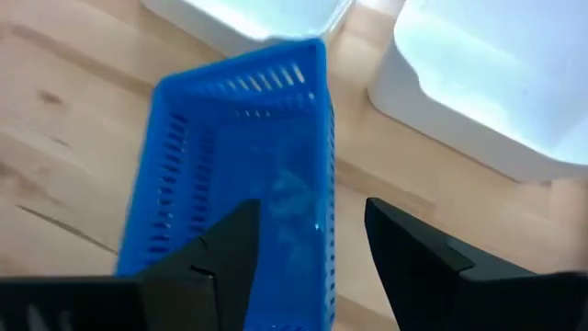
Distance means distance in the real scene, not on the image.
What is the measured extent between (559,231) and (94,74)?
42.1 cm

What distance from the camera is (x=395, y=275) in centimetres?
8.7

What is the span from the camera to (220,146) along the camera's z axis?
0.212 metres

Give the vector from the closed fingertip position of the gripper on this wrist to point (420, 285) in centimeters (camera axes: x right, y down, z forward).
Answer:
(2.1, 1.1, -3.5)

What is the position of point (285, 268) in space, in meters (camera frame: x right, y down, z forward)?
(-0.004, 0.060, 0.175)

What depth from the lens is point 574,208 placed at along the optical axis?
259 millimetres

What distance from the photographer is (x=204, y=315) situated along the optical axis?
2.09 inches

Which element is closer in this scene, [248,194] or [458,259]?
[458,259]

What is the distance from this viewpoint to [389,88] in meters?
0.234

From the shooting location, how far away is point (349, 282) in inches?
9.16

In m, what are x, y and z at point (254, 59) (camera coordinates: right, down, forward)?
(-0.020, -0.057, 0.162)

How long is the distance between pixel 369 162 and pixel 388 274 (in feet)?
0.577

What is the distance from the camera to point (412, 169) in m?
0.259

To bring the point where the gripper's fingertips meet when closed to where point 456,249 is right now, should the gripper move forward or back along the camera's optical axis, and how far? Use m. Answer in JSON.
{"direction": "back", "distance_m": 0.039}

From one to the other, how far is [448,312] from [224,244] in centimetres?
5.2

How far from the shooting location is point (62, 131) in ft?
0.807

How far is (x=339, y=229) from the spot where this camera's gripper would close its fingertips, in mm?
140

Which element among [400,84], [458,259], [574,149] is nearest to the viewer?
[458,259]

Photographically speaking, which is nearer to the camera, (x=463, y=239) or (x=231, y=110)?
(x=231, y=110)

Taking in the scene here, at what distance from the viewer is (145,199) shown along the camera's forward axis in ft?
0.558

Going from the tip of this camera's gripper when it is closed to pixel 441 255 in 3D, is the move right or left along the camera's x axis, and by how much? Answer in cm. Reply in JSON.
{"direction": "right", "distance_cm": 2.3}

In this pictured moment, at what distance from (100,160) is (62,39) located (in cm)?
12.1

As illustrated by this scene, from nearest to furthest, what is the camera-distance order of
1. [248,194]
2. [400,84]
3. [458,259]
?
[458,259], [248,194], [400,84]

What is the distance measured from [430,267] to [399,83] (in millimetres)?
176

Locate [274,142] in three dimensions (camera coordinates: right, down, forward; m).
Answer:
(-0.012, -0.015, 0.199)

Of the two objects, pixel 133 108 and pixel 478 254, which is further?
pixel 133 108

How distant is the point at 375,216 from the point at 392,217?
11 mm
